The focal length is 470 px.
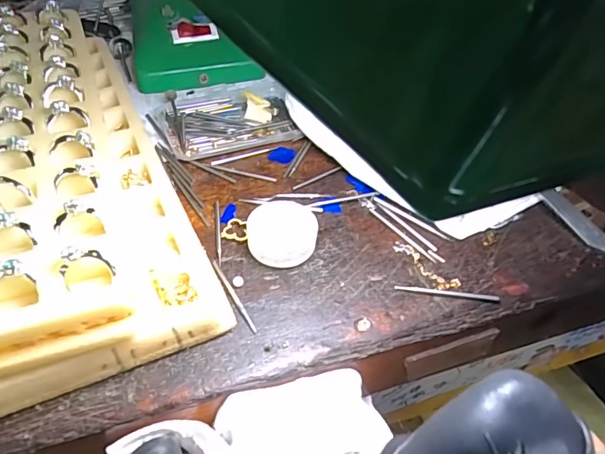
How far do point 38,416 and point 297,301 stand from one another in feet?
0.350

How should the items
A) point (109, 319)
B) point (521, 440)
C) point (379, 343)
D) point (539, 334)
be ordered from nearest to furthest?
1. point (521, 440)
2. point (109, 319)
3. point (379, 343)
4. point (539, 334)

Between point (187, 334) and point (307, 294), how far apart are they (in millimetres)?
55

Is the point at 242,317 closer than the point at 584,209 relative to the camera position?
Yes

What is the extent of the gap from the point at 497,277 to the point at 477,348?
0.034 metres

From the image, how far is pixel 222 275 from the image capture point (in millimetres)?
211

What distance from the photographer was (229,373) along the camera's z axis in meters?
0.180

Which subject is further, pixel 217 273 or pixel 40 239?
pixel 217 273

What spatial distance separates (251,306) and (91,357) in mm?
66

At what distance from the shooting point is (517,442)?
0.307 feet

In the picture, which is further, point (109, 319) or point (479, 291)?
point (479, 291)

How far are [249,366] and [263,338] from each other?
1.3 centimetres

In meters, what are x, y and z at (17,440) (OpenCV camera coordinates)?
(-0.098, 0.074, 0.158)

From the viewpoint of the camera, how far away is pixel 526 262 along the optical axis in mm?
228

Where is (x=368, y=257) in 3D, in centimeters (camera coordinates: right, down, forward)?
(3.1, 1.4, 22.5)

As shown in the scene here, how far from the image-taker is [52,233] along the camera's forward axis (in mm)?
177

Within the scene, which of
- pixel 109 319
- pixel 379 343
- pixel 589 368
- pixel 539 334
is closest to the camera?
pixel 109 319

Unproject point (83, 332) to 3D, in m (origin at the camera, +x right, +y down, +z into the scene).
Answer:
(-0.076, 0.037, 0.161)

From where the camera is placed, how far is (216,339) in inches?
7.47

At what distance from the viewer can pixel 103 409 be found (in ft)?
0.549

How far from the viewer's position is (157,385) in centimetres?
17.5

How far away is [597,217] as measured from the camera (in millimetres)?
250

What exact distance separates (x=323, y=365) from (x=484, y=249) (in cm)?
10.0
